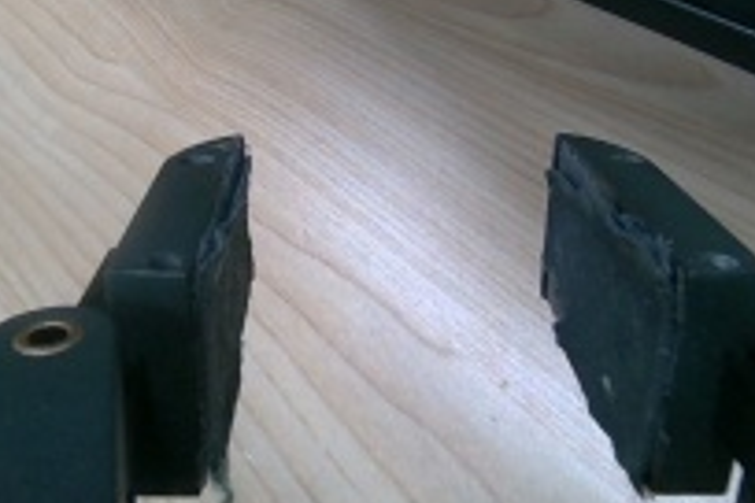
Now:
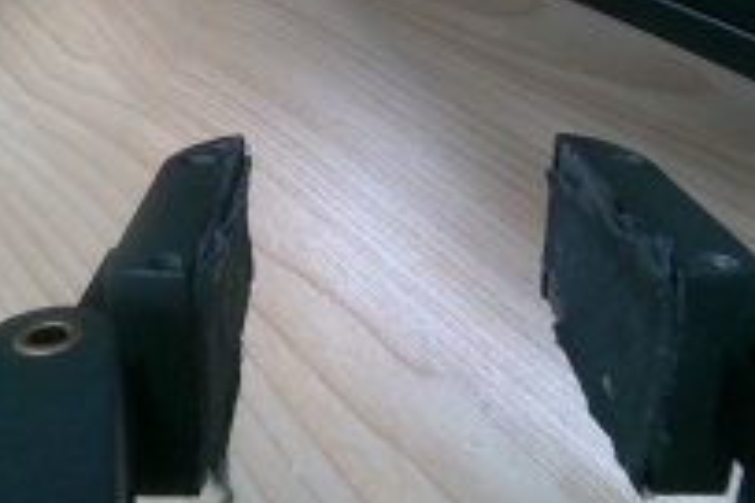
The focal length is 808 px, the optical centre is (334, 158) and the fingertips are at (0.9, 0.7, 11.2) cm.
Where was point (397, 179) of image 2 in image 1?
[416, 171]
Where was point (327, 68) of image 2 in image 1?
[347, 67]
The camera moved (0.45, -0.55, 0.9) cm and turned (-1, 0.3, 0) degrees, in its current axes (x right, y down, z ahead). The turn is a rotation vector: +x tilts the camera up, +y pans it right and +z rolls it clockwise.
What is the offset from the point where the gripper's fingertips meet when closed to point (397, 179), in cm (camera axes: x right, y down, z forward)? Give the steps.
Same point in image 1: (416, 171)
Lens distortion: small
Corrected for the turn = (416, 171) rotated by (1, -0.3, 0) degrees = (412, 157)
Shift in y = 157 - 179 = -22 px
Pixels from centre = 157 - 158 = -1 px
Depth = (focal length × move down - pixels from centre × move ahead) / shift = (808 × (-0.55) - (-1) × 0.9) / (-22) = (-444.4 - (-0.9)) / (-22) = -443.5 / (-22) = 20.2 cm
Right of the camera = (x - centre x) × depth / focal length = (397 - 334) × 20.2 / 808 = 1.6 cm
Down from the camera = (y - centre y) × depth / focal length = (179 - 158) × 20.2 / 808 = 0.5 cm
From the fingertips = (right, down, depth) - fingertips = (1.6, 0.5, 20.2) - (0.9, 0.7, 11.2) = (0.7, -0.2, 9.0) cm
Between the fingers? no
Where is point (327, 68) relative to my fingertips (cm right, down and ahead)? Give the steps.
Same point in image 1: (347, 67)
Lens distortion: small
Corrected for the turn = (347, 67) rotated by (1, -0.3, 0) degrees = (343, 53)
Shift in x = 343 - 327 = 16 px
Pixels from centre = 343 - 334 = 9 px
Depth = (focal length × move right - pixels from centre × move ahead) / shift = (808 × 0.45 - 9 × 0.9) / 16 = (363.6 - 8.1) / 16 = 355.5 / 16 = 22.2 cm
Right of the camera = (x - centre x) × depth / focal length = (327 - 334) × 22.2 / 808 = -0.2 cm
Down from the camera = (y - centre y) × depth / focal length = (68 - 158) × 22.2 / 808 = -2.5 cm
From the fingertips = (right, down, depth) - fingertips = (-0.2, -2.5, 22.2) - (0.9, 0.7, 11.2) = (-1.1, -3.2, 11.0) cm
Between the fingers? no
